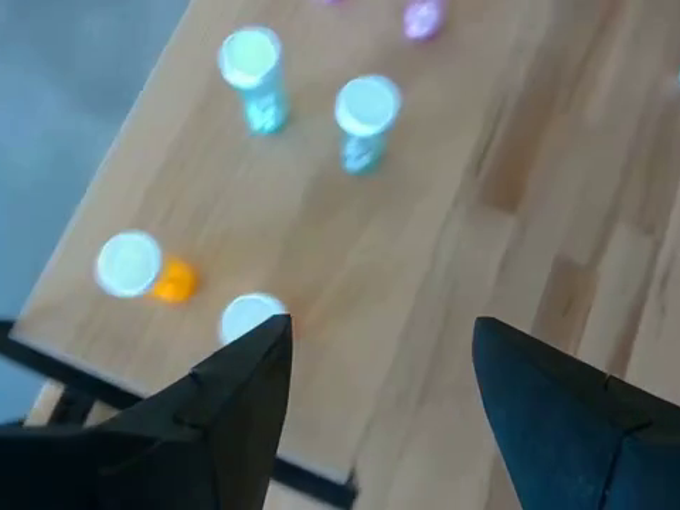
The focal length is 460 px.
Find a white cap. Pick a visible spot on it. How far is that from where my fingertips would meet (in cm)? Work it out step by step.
Where the fingertips would meet: at (392, 339), depth ≈ 11.0 cm
White cap: at (367, 104), depth ≈ 20.9 cm
Ahead = object depth − fingertip depth = 20.9 − 11.0 = 9.9 cm
Right of the fingertips ≈ -0.2 cm
Down from the fingertips ≈ -8.9 cm
Straight-line distance = √(ahead² + right² + down²) = √(9.9² + (-0.2)² + (-8.9)²) = 13.3 cm
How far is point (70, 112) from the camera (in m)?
1.28
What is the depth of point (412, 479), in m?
0.38
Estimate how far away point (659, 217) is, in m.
0.42
